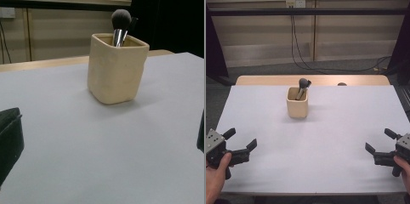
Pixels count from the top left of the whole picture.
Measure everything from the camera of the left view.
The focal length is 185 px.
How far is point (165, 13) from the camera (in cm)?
135.7
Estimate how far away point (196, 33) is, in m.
1.155
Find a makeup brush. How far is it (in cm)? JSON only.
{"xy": [120, 26], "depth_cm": 33.0}
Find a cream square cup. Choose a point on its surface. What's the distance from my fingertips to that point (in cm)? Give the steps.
Where the fingertips would meet: at (107, 114), depth: about 11.4 cm
Cream square cup: at (117, 69), depth: about 29.4 cm
Forward = object depth - fingertip depth = 29.4 - 11.4 = 18.0 cm
Right of the fingertips: about 3.1 cm
Down from the fingertips: about -6.0 cm
Distance = sqrt(forward^2 + right^2 + down^2) = sqrt(18.0^2 + 3.1^2 + (-6.0)^2) = 19.2 cm
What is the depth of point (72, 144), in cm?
24.9
